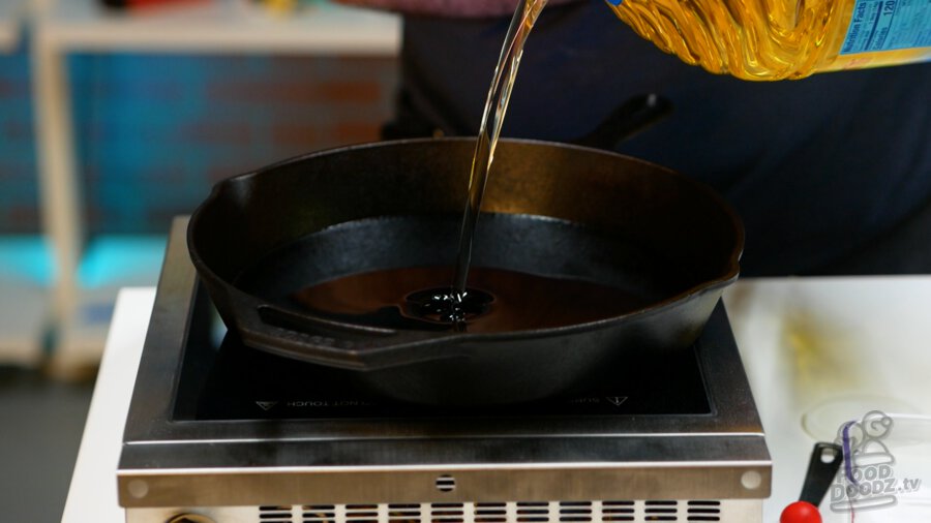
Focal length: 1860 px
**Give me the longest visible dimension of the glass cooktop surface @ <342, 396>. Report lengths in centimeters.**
Approx. 27.7 cm

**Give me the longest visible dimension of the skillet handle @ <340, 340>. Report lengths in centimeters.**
Approx. 10.9 cm

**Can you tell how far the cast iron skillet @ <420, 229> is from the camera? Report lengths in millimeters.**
Approx. 1144 mm

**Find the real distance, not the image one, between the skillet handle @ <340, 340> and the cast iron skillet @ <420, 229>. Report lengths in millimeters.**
Approx. 263 mm

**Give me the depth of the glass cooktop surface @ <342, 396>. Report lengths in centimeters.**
Approx. 97.8 cm

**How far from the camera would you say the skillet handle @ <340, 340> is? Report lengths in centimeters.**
Approx. 88.9 cm

